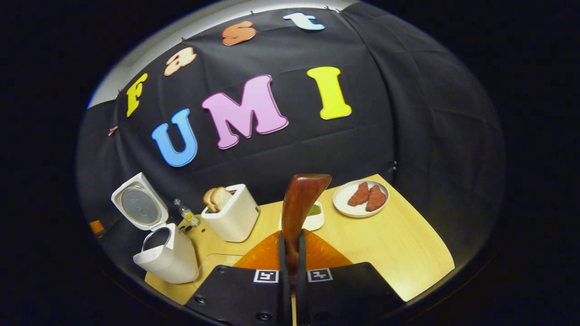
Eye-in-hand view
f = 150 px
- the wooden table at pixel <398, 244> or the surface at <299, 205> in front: surface at <299, 205>
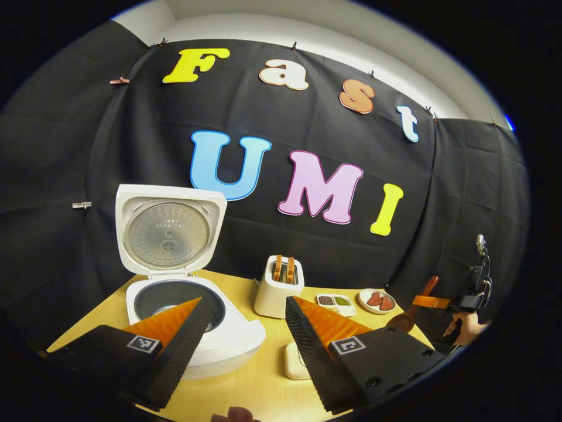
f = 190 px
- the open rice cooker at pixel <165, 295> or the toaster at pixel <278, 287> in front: open rice cooker
